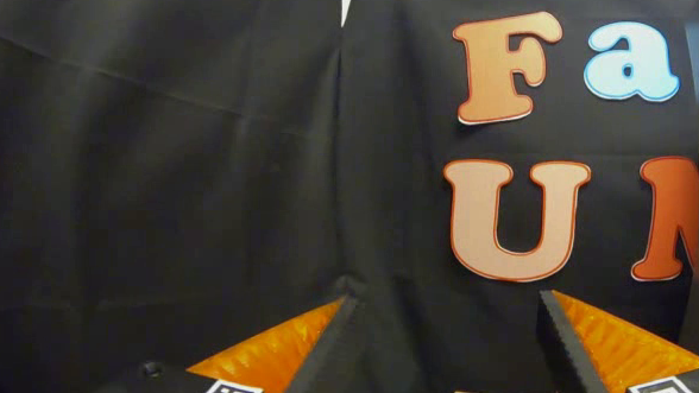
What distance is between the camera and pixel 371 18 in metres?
0.93

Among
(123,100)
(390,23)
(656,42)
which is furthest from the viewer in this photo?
(390,23)

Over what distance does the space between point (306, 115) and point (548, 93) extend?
0.55 m

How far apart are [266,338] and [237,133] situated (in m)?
0.59

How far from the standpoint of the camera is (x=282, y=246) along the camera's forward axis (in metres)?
0.77

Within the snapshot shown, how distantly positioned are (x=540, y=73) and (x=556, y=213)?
1.192 feet

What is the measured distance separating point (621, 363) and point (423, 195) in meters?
0.81

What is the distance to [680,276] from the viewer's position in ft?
1.80

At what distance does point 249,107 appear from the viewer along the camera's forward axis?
0.69 metres

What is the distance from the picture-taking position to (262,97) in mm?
719

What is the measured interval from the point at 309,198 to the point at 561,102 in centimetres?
61.0

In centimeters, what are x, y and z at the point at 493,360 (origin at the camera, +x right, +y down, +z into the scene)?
(30.9, 46.6, 79.5)

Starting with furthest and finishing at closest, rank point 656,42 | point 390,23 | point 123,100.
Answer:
point 390,23 → point 656,42 → point 123,100

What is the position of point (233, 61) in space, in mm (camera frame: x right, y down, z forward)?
(-225, -265, 637)

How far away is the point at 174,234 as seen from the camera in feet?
1.81

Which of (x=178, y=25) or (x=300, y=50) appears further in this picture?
(x=300, y=50)

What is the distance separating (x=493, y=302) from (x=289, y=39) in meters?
0.81

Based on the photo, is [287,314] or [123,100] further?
[287,314]

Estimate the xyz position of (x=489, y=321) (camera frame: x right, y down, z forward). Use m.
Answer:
(0.298, 0.341, 0.799)

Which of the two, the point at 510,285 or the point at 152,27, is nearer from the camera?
the point at 152,27

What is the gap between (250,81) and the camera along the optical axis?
68.5 cm

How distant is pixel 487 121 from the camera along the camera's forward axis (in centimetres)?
79.2

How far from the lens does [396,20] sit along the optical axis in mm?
908
